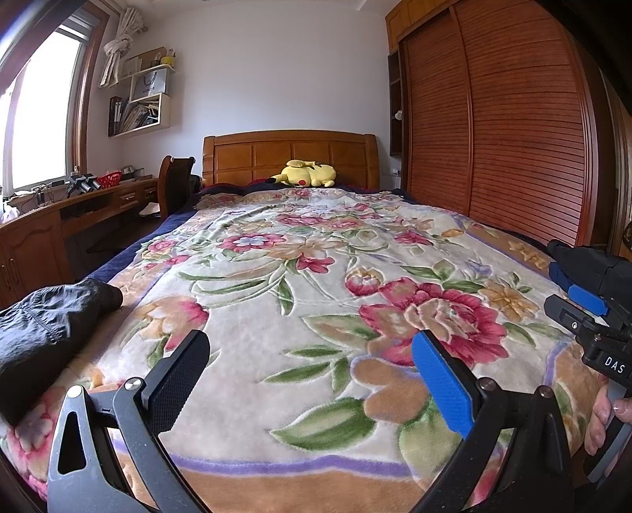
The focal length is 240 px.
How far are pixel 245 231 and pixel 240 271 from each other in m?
0.34

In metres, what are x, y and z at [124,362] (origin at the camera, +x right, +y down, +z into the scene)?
(-0.250, 0.132, 0.241)

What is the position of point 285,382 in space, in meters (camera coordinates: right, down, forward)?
(-0.026, 0.130, 0.246)

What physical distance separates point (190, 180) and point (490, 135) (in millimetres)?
1847

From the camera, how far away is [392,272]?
51.7 cm

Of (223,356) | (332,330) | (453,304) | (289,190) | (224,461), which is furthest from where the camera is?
(289,190)

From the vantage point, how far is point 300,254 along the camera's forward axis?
61.9 cm

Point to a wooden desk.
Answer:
[36,225]

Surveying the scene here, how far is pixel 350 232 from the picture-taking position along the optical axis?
80.5cm

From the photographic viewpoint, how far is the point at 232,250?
645 mm

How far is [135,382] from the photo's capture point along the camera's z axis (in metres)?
0.06

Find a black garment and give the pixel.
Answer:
(44, 328)

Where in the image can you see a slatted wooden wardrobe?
[502,130]

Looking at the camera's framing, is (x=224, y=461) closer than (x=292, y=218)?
Yes

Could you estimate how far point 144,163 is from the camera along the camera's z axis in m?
1.62

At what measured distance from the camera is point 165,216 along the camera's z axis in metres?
1.10

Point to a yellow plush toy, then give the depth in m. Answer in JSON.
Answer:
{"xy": [306, 174], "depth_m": 1.599}

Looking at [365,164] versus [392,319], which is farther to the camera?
[365,164]

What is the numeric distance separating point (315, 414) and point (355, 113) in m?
2.12

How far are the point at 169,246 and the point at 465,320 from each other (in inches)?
32.10

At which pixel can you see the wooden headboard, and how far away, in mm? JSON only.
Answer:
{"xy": [290, 156], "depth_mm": 1734}

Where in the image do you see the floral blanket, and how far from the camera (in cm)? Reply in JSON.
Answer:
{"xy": [300, 276], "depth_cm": 50.1}

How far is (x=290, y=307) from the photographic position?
1.300 ft
